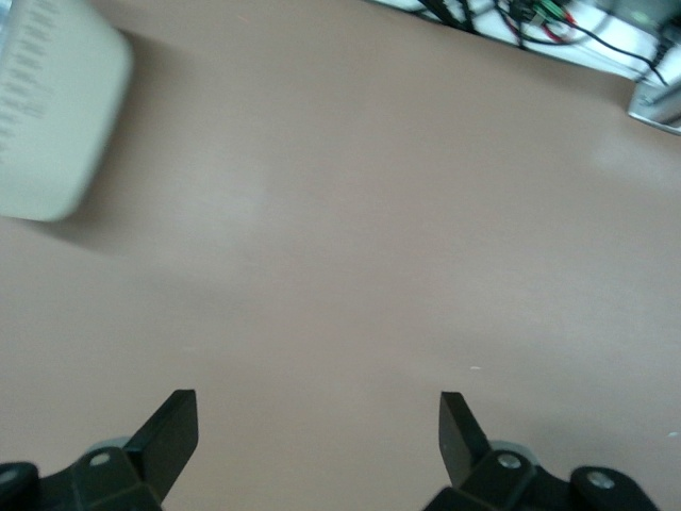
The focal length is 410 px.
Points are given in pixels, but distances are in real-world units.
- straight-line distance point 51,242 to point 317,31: 0.416 m
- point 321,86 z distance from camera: 0.493 m
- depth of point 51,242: 0.506 m
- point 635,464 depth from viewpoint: 0.471 m
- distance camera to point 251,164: 0.495 m
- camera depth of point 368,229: 0.488 m
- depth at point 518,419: 0.478 m
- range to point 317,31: 0.494 m
